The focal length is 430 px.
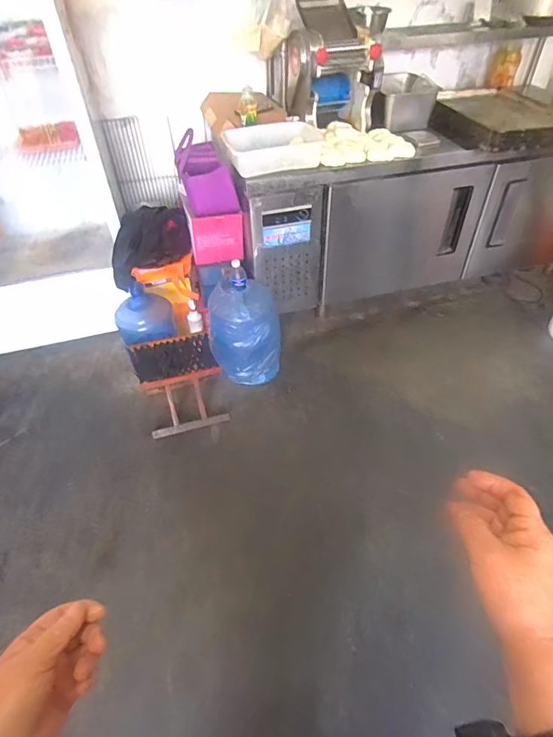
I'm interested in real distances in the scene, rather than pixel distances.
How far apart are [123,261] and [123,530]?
3.431 ft

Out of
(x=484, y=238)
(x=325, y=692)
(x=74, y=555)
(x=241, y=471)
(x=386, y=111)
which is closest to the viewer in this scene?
(x=325, y=692)

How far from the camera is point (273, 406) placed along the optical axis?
1.830 metres

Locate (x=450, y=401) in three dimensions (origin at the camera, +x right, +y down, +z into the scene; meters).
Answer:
(0.758, 0.143, 1.888)

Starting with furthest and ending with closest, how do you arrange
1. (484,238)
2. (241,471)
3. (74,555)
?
(484,238), (241,471), (74,555)

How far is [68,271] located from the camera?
6.583 ft

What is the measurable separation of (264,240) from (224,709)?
1547mm

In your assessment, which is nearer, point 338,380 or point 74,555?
point 74,555

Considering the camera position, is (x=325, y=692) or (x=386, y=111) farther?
(x=386, y=111)

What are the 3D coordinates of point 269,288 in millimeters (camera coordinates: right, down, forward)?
(-32, -360, 1942)

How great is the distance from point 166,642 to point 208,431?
73.4 centimetres

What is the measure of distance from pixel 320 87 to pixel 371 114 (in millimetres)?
238

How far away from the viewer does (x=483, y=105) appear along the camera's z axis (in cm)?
202.0

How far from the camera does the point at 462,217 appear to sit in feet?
6.402

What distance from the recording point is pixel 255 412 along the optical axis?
1803 mm

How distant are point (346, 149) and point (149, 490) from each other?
1475 millimetres

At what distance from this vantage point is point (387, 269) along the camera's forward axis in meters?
2.130

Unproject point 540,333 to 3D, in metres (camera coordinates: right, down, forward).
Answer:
(1.347, -0.179, 2.205)

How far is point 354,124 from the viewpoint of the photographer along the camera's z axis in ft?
6.222

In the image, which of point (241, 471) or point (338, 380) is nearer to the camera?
point (241, 471)

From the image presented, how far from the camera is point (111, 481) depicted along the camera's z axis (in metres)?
1.597

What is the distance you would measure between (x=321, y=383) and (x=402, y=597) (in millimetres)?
920

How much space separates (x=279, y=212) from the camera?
1.700 m
